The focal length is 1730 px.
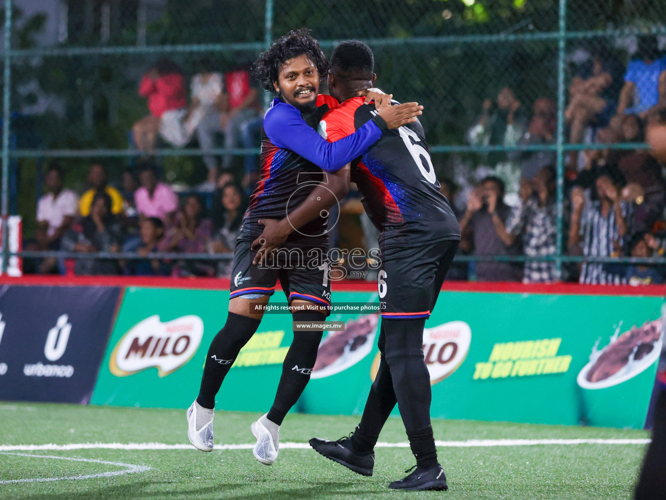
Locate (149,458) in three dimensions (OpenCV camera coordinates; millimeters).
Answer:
(-1011, 1149, 9522)

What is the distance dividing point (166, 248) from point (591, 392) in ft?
22.5

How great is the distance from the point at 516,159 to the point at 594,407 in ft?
16.2

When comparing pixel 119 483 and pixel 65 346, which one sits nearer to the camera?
pixel 119 483

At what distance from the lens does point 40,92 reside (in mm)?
21826

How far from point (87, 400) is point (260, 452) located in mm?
6966

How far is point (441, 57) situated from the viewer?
1832cm

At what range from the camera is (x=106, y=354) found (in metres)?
15.3

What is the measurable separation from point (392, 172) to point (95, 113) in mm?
15229

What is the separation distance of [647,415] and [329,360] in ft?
9.13

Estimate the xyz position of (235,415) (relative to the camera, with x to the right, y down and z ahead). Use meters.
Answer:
(-0.79, 1.35, 14.13)

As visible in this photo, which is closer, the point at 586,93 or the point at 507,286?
the point at 507,286

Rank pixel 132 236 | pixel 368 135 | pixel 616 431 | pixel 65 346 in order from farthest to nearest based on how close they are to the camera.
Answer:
pixel 132 236 > pixel 65 346 > pixel 616 431 > pixel 368 135

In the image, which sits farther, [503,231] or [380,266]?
[503,231]

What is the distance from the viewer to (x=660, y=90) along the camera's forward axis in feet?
53.4

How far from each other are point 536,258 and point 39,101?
28.3 ft

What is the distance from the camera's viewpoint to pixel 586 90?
17.1m

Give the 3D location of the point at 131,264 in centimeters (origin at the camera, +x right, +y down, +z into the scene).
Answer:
(-216, 16, 1850)

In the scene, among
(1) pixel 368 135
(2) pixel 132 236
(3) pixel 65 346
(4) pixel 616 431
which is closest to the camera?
(1) pixel 368 135

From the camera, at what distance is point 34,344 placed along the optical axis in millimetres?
15617

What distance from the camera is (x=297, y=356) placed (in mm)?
8983

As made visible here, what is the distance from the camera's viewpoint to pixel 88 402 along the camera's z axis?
1523 centimetres

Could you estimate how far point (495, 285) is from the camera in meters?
14.2
